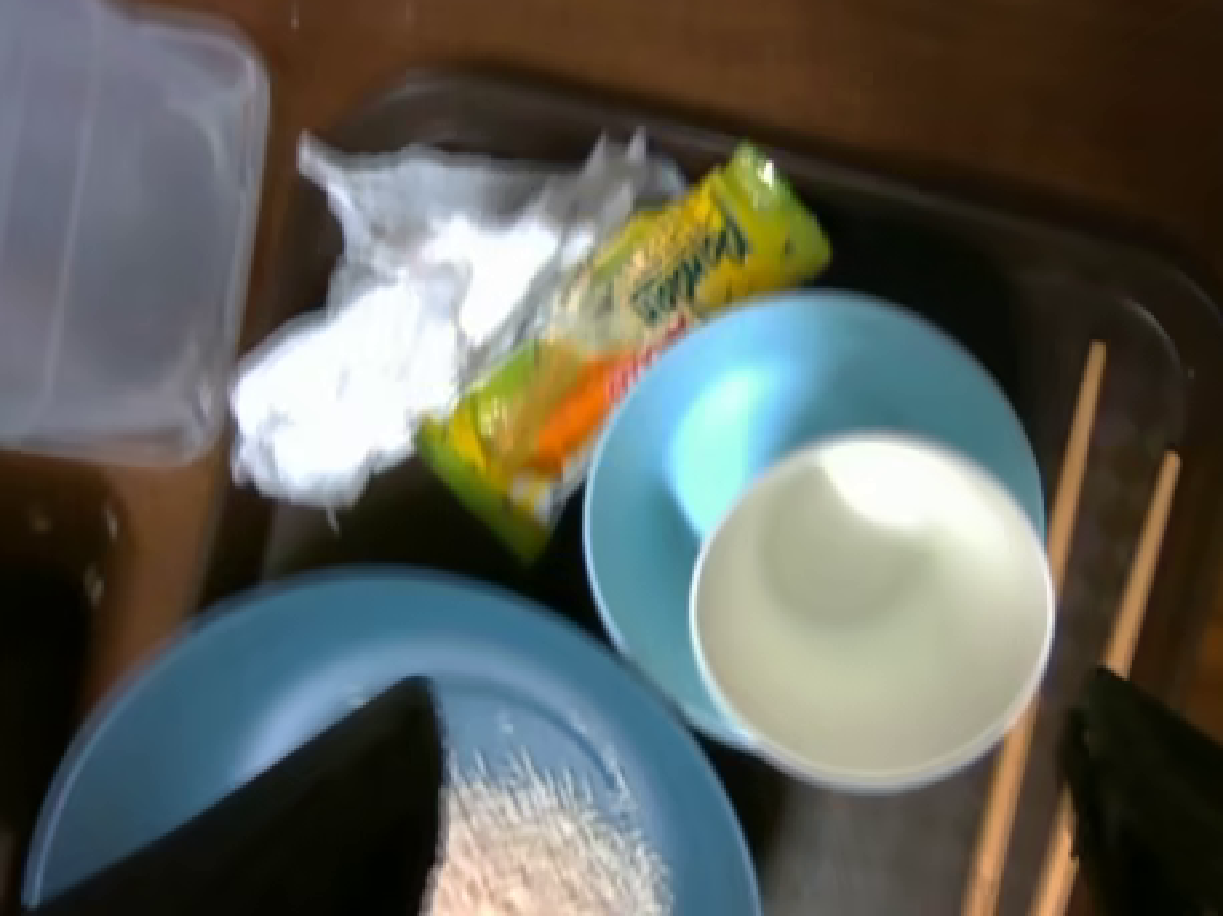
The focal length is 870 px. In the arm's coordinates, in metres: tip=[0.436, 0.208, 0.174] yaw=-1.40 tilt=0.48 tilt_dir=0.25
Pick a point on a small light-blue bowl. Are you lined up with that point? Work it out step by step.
Small light-blue bowl: pixel (815, 367)
Spot straight below the gripper: (758, 604)
Error right in the image ≈ 0.014 m
Error up in the image ≈ 0.059 m
Image right, in the arm's axes = (cos(yaw), sin(yaw)) = (cos(-1.40), sin(-1.40)) = (0.170, -0.985)
Image up, in the arm's axes = (-sin(yaw), cos(yaw)) = (0.985, 0.170)
Move = error right × image right + error up × image up = 0.014 × (0.170, -0.985) + 0.059 × (0.985, 0.170) = (0.060, -0.004) m
Goal = tip + move = (0.436, 0.208) + (0.060, -0.004) = (0.496, 0.204) m
Length of the move = √(0.060² + (-0.004)²) = 0.060 m
Lined up (within 0.02 m)? 0.060 ≥ 0.02, so no
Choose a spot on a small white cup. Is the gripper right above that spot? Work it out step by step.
Small white cup: pixel (815, 652)
Spot straight below the gripper: (758, 604)
Error right in the image ≈ 0.014 m
Error up in the image ≈ -0.013 m
Image right, in the arm's axes = (cos(yaw), sin(yaw)) = (cos(-1.40), sin(-1.40)) = (0.170, -0.985)
Image up, in the arm's axes = (-sin(yaw), cos(yaw)) = (0.985, 0.170)
Move = error right × image right + error up × image up = 0.014 × (0.170, -0.985) + (-0.013) × (0.985, 0.170) = (-0.010, -0.016) m
Goal = tip + move = (0.436, 0.208) + (-0.010, -0.016) = (0.426, 0.192) m
Length of the move = √((-0.010)² + (-0.016)²) = 0.019 m
Lined up (within 0.02 m)? 0.019 < 0.02, so yes
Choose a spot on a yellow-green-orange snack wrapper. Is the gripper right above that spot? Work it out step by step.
Yellow-green-orange snack wrapper: pixel (727, 247)
Spot straight below the gripper: (758, 604)
Error right in the image ≈ -0.011 m
Error up in the image ≈ 0.098 m
Image right, in the arm's axes = (cos(yaw), sin(yaw)) = (cos(-1.40), sin(-1.40)) = (0.170, -0.985)
Image up, in the arm's axes = (-sin(yaw), cos(yaw)) = (0.985, 0.170)
Move = error right × image right + error up × image up = -0.011 × (0.170, -0.985) + 0.098 × (0.985, 0.170) = (0.095, 0.027) m
Goal = tip + move = (0.436, 0.208) + (0.095, 0.027) = (0.531, 0.235) m
Length of the move = √(0.095² + 0.027²) = 0.099 m
Lined up (within 0.02 m)? 0.099 ≥ 0.02, so no
